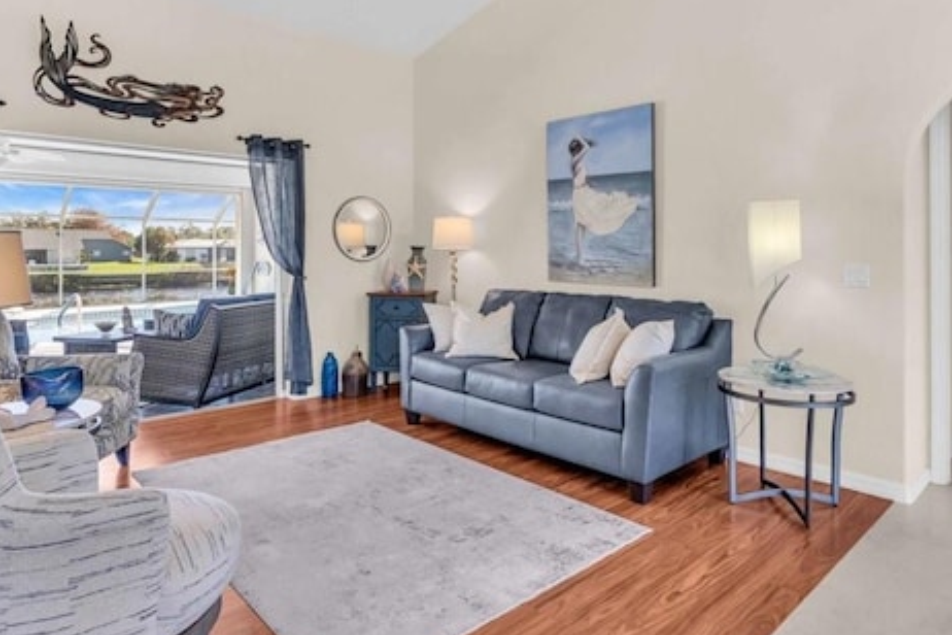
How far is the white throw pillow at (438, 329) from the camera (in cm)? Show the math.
Opposite edges: (433, 302), (446, 352)
True size: about 38.3 cm
Apparent size = sqrt((446 - 433)^2 + (352 - 302)^2) = 52 px
Focal length: about 650 px
Distance from the camera = focal length * true size / apparent size = 650 * 38.3 / 52 = 478.7 cm
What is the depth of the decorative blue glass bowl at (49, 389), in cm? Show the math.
Opposite edges: (21, 386), (84, 386)
True size: about 26.2 cm
Apparent size = 84 - 21 = 63 px
Distance from the camera = focal length * true size / apparent size = 650 * 26.2 / 63 = 270.3 cm
